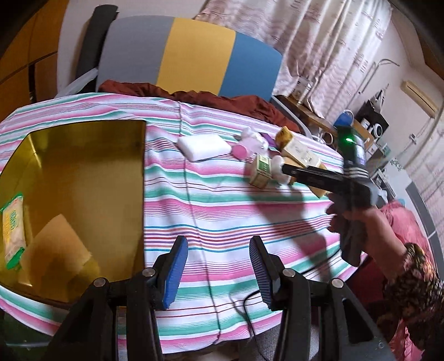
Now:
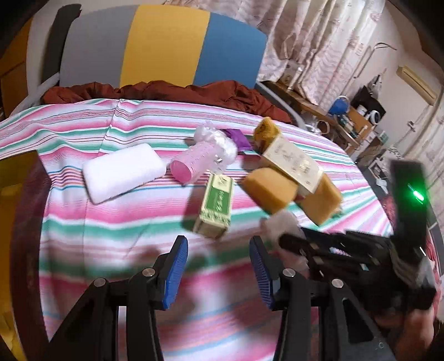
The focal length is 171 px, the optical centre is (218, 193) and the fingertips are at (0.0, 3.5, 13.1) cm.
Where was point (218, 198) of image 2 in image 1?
[263, 165]
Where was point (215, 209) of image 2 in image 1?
[263, 170]
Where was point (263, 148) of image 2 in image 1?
[282, 147]
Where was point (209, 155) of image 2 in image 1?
[255, 145]
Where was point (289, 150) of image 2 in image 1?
[299, 147]
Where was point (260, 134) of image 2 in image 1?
[280, 137]
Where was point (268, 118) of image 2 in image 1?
[285, 127]
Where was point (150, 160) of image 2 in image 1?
[222, 143]
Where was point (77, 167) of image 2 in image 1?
[169, 139]
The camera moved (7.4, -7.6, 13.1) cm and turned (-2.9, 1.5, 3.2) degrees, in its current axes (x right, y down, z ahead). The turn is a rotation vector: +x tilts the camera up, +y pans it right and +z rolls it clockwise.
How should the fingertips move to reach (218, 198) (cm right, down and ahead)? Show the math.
Same point in image 1: (263, 165)
Lens distortion: small
Without the rotation = (263, 165) rotated by (2.9, -1.5, -3.2) degrees = (257, 154)
Shift in y = 154 - 198 = -44 px
Pixels from centre = 154 - 193 = -39 px
Depth = (focal length · move down - pixels from centre · move ahead) / shift = (171 · (-7.6) - (-39) · 13.1) / (-44) = (-1299.6 - (-510.9)) / (-44) = -788.7 / (-44) = 17.9 cm
Right of the camera = (x - centre x) · depth / focal length = (218 - 218) · 17.9 / 171 = 0.0 cm
Down from the camera = (y - centre y) · depth / focal length = (198 - 193) · 17.9 / 171 = 0.5 cm
From the fingertips = (right, down, depth) - fingertips = (0.0, 0.5, 17.9) - (0.0, 3.5, 13.1) = (0.0, -3.0, 4.8) cm
Between the fingers? no
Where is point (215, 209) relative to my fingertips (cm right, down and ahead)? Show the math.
Same point in image 1: (263, 170)
Lens distortion: small
Without the rotation = (263, 170) rotated by (2.9, -1.5, -3.2) degrees = (257, 159)
Shift in y = 159 - 209 = -50 px
Pixels from centre = 159 - 193 = -34 px
Depth = (focal length · move down - pixels from centre · move ahead) / shift = (171 · (-7.6) - (-34) · 13.1) / (-50) = (-1299.6 - (-445.4)) / (-50) = -854.2 / (-50) = 17.1 cm
Right of the camera = (x - centre x) · depth / focal length = (215 - 218) · 17.1 / 171 = -0.3 cm
Down from the camera = (y - centre y) · depth / focal length = (209 - 193) · 17.1 / 171 = 1.6 cm
From the fingertips = (right, down, depth) - fingertips = (-0.3, 1.6, 17.1) - (0.0, 3.5, 13.1) = (-0.3, -1.9, 4.0) cm
Between the fingers? no
